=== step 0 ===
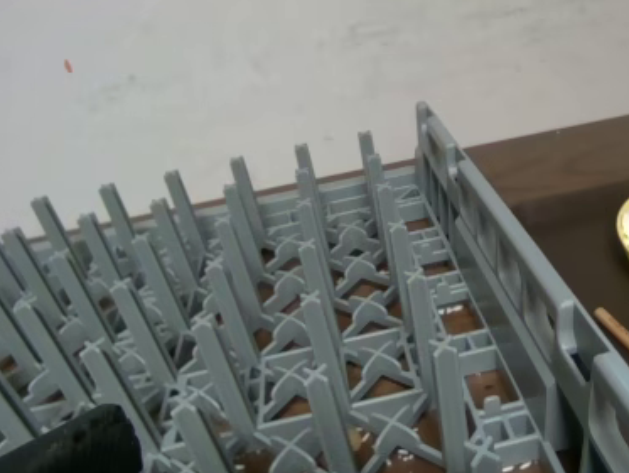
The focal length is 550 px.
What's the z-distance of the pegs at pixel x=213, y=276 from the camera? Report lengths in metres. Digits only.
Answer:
0.327
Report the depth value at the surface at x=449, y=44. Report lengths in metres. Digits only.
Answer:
0.563
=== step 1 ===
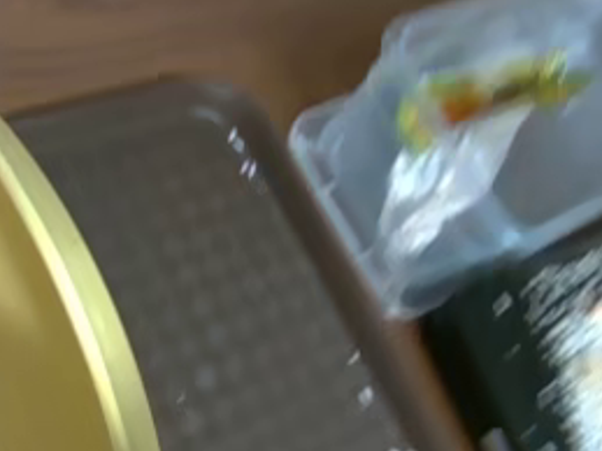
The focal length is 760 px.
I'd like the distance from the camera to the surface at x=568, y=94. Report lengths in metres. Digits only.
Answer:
0.544
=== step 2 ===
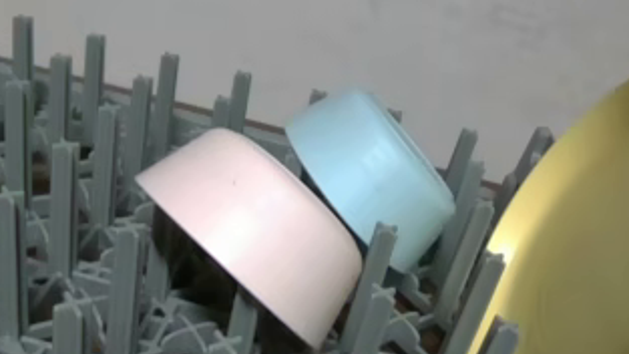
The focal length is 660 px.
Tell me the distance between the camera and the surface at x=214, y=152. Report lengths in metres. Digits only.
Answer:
0.287
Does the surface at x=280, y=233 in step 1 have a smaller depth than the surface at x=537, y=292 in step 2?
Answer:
Nope.
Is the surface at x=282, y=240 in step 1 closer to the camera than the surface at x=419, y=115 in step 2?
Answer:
Yep.
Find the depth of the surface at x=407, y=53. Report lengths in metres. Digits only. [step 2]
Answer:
0.586
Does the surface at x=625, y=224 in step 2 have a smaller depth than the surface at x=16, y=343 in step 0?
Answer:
Yep.
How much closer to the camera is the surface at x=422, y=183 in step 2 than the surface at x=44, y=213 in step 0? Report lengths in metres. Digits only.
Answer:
0.111
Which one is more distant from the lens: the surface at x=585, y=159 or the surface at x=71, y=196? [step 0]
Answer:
surface at x=71, y=196
